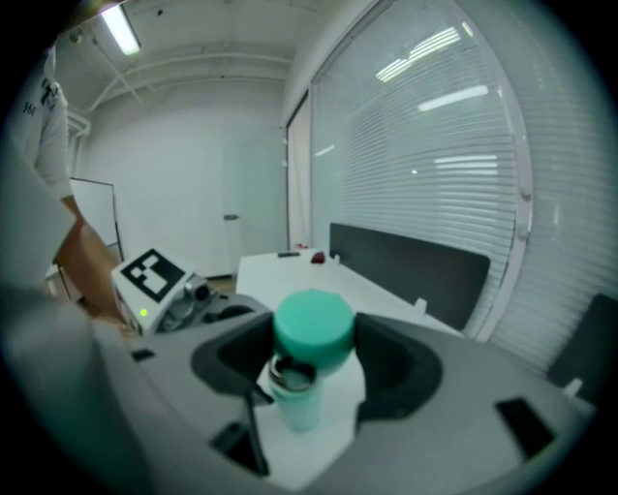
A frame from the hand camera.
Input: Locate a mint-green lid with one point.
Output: (313, 329)
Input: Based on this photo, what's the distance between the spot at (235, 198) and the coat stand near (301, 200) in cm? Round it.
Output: No coat stand visible.
